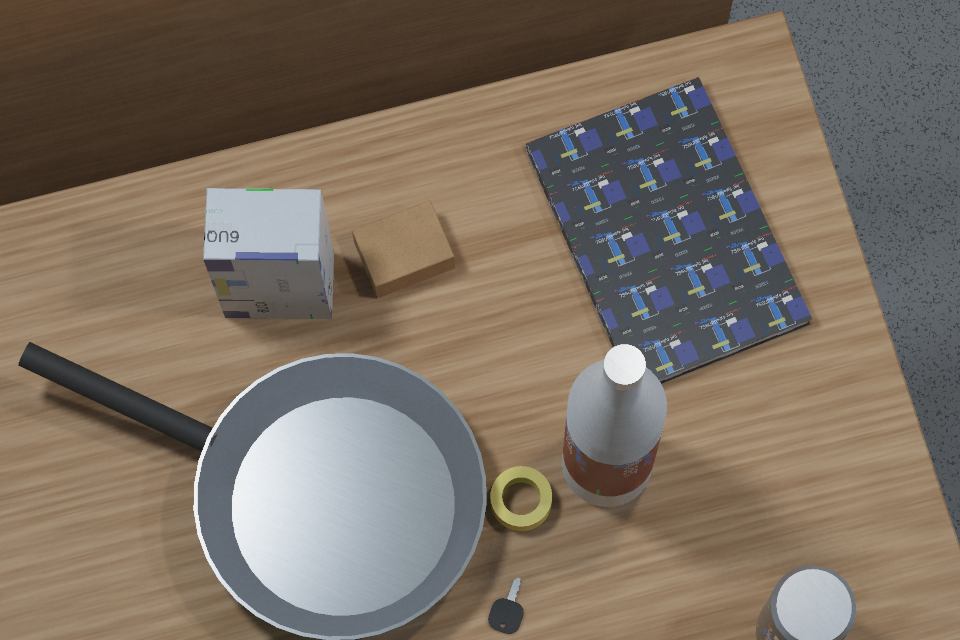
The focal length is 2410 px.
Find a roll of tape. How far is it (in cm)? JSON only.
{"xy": [527, 478], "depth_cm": 199.8}
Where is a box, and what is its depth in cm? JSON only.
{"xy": [403, 249], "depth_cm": 204.2}
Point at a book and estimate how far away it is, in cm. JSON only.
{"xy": [668, 232], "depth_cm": 206.1}
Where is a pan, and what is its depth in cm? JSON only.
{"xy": [323, 489], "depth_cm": 201.2}
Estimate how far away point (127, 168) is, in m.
2.393
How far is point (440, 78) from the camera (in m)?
2.386
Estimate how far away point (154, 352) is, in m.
2.052
